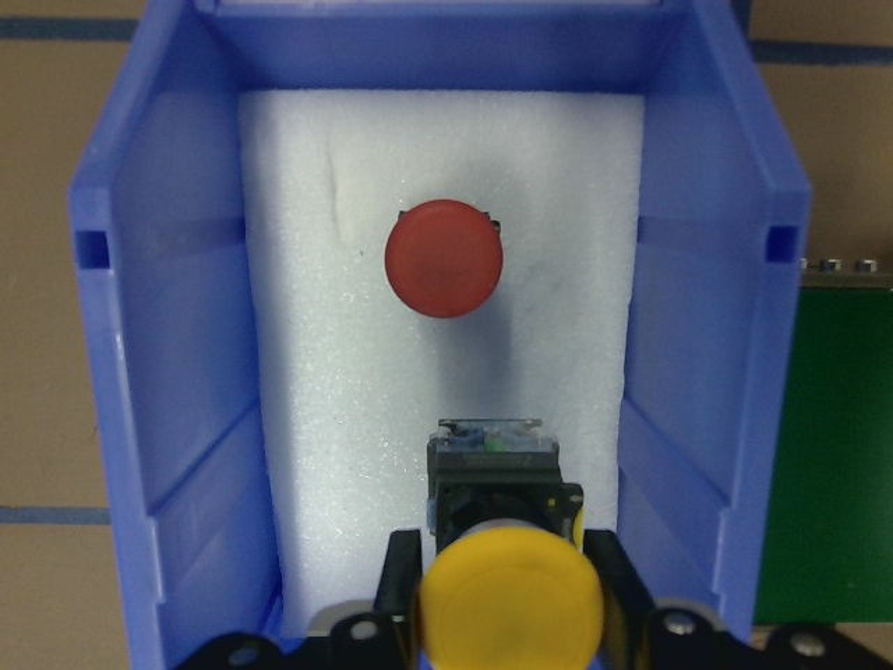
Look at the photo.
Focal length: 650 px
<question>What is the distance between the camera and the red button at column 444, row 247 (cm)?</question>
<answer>Relative to the camera, the red button at column 444, row 247 sits at a depth of 21.9 cm.</answer>
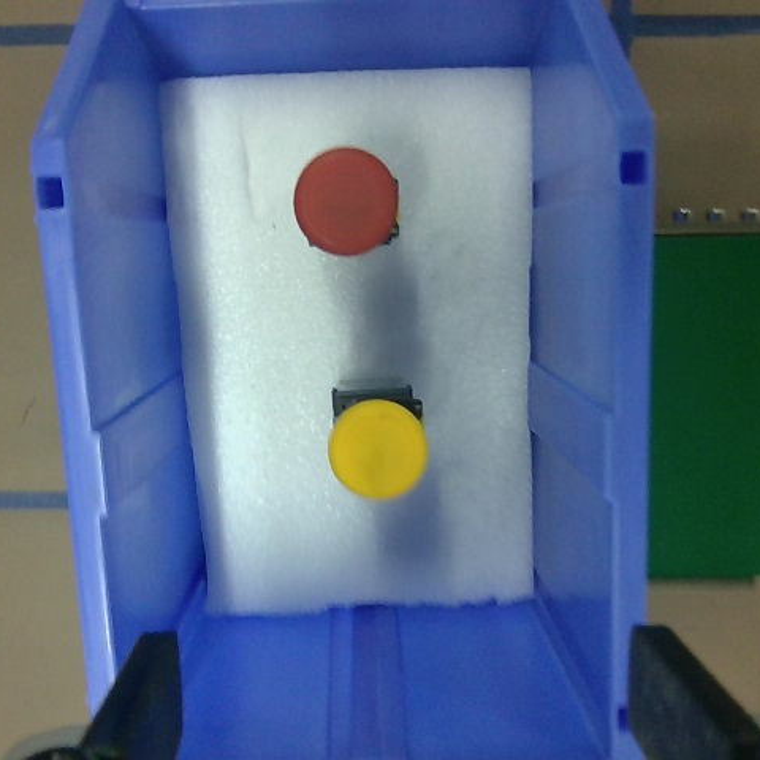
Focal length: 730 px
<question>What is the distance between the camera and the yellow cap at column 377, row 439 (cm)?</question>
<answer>Relative to the camera, the yellow cap at column 377, row 439 sits at a depth of 27.7 cm.</answer>
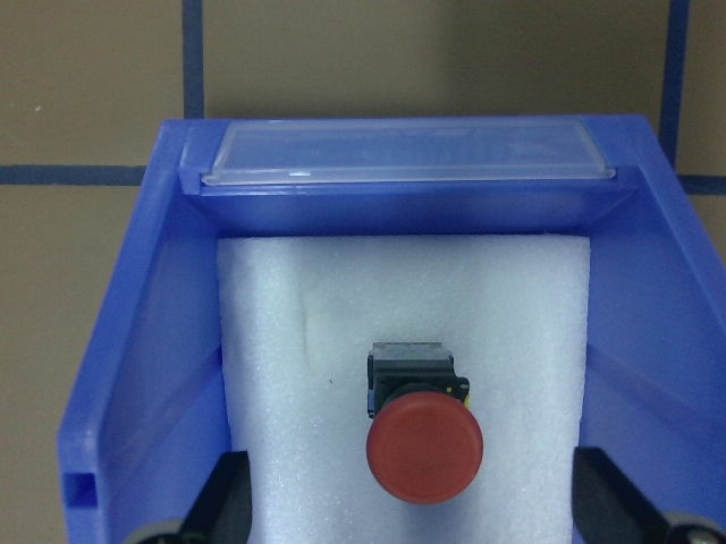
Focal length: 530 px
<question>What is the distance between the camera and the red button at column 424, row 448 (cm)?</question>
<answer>Relative to the camera, the red button at column 424, row 448 sits at a depth of 17.0 cm.</answer>
